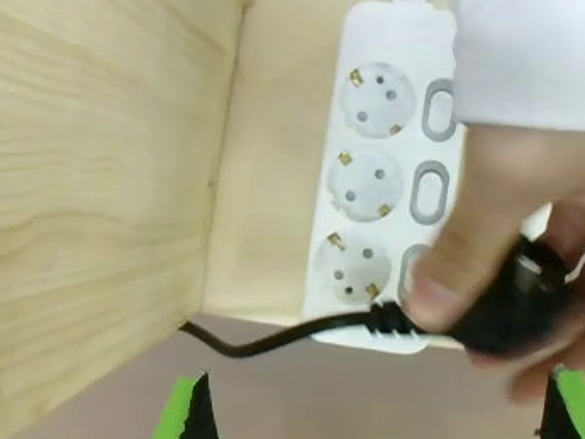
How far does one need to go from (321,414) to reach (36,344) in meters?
0.259

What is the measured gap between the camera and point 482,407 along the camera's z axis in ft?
1.256

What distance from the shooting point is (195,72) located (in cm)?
28.8

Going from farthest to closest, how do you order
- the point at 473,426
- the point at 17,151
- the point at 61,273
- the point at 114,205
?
1. the point at 473,426
2. the point at 114,205
3. the point at 61,273
4. the point at 17,151

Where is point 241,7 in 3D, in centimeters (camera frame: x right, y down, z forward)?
(-3.1, -12.3, 34.3)

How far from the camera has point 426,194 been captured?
0.978 feet

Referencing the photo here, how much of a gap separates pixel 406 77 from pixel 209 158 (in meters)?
0.115

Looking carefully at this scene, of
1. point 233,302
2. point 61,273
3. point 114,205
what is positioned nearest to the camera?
point 61,273

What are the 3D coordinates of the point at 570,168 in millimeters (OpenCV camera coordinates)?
(76, -14, 156)

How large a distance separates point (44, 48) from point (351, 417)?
12.48 inches

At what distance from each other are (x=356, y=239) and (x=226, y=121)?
0.111 meters

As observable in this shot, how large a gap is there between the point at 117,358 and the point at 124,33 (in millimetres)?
129

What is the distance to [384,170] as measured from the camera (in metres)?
0.301

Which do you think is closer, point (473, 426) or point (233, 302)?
point (233, 302)

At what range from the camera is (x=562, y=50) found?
149 mm

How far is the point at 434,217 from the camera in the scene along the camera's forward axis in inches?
11.75

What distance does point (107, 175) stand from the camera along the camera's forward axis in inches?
8.46

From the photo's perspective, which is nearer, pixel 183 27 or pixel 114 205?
pixel 114 205

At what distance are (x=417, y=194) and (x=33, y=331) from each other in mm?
193

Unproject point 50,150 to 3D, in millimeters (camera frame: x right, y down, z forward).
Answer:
(-72, -20, 172)

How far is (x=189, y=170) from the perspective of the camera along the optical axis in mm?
306

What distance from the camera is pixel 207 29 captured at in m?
0.293
